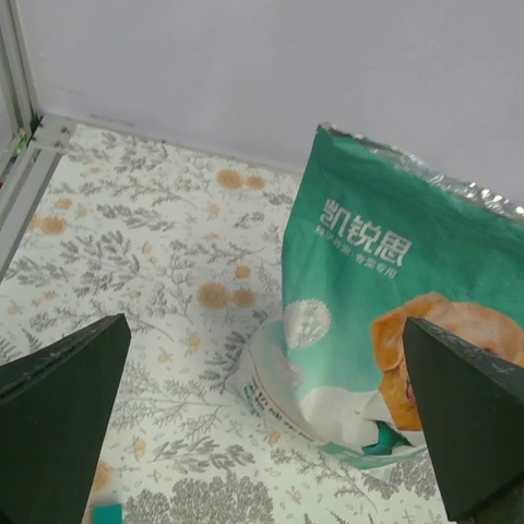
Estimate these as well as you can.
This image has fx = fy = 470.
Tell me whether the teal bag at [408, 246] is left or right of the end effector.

Right

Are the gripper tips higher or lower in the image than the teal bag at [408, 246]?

Lower

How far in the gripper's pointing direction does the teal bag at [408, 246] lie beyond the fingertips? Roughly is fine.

~12 centimeters

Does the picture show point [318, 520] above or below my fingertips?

Below

